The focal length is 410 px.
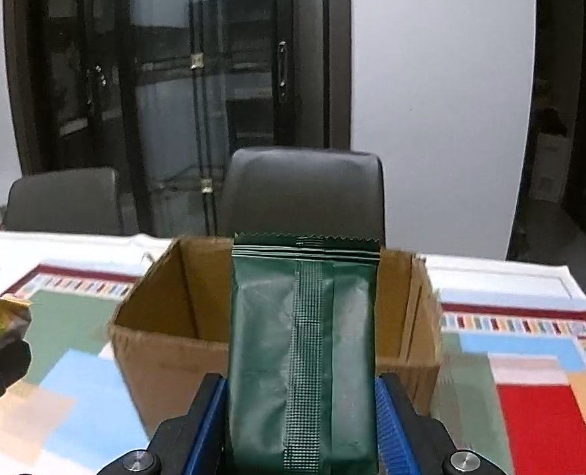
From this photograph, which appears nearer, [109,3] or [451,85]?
[451,85]

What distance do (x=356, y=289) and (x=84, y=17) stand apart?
1.88 metres

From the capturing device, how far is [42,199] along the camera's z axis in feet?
2.83

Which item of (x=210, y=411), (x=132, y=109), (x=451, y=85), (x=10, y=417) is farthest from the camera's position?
(x=132, y=109)

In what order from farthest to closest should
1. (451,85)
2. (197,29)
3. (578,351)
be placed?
(197,29), (451,85), (578,351)

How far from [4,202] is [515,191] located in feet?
7.37

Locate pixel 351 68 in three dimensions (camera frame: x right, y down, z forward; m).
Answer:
(0.180, -0.534, 1.207)

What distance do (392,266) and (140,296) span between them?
218mm

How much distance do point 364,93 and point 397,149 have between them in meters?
0.21

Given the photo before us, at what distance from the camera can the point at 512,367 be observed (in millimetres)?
411

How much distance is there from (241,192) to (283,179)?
10.6cm

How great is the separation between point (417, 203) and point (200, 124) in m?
0.86

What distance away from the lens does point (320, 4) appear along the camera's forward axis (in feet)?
4.01

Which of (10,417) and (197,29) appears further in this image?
(197,29)

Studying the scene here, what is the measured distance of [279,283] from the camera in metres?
0.13

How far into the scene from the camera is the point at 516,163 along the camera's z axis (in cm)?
119.4

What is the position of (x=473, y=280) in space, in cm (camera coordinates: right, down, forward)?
(28.0, 6.2, 59.2)

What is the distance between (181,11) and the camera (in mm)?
1343

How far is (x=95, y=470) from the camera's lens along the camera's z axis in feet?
0.98

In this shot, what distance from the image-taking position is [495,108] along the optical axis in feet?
3.75

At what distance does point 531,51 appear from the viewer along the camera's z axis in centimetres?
103.2

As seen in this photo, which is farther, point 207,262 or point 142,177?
point 142,177

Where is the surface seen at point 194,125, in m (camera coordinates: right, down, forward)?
(-0.383, -0.440, 1.535)
